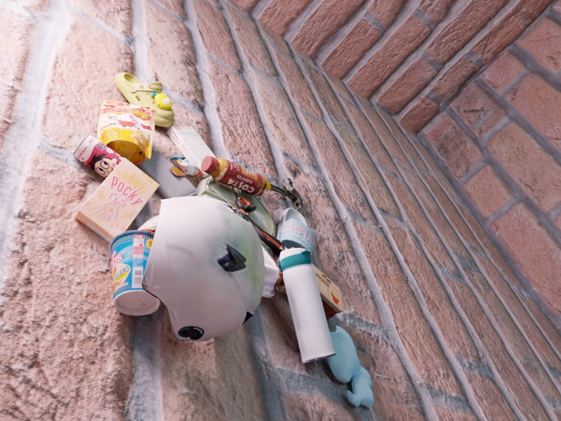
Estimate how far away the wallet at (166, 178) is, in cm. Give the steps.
Opposite edges: (153, 152), (194, 195)
Actual size parallel to the image plane ≈ 12.8 cm
Apparent size = √((194 − 153)² + (195 − 152)²) = 59 px
Focal length ≈ 540 px
Distance from the camera = focal length × actual size / apparent size = 540 × 12.8 / 59 = 117.2 cm
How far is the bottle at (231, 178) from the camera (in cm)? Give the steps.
Opposite edges: (202, 160), (270, 188)
Actual size parallel to the image plane ≈ 17.7 cm
Apparent size = √((270 − 202)² + (188 − 160)²) = 74 px
Distance from the camera = focal length × actual size / apparent size = 540 × 17.7 / 74 = 129.2 cm
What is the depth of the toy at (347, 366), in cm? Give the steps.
Opposite edges: (330, 331), (369, 408)
Actual size parallel to the image plane ≈ 17.6 cm
Apparent size = √((369 − 330)² + (408 − 331)²) = 86 px
Distance from the camera = focal length × actual size / apparent size = 540 × 17.6 / 86 = 110.5 cm
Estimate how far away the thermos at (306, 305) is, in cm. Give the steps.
Opposite edges: (290, 247), (318, 359)
Actual size parallel to the image plane ≈ 22.9 cm
Apparent size = √((318 − 290)² + (359 − 247)²) = 115 px
Distance from the camera = focal length × actual size / apparent size = 540 × 22.9 / 115 = 107.5 cm
